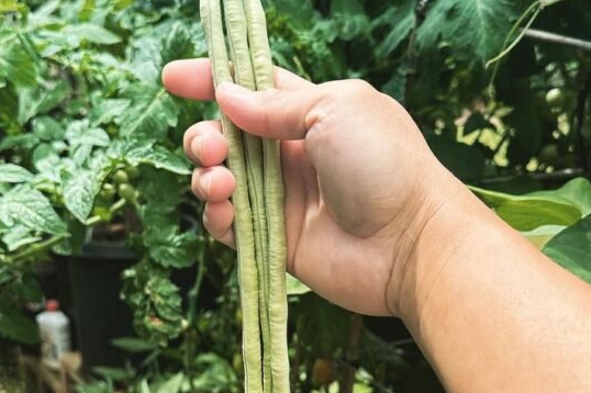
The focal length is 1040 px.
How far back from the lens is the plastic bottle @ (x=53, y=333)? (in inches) 101.6 in.
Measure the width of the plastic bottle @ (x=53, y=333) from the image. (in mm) Best guess: 82 mm.
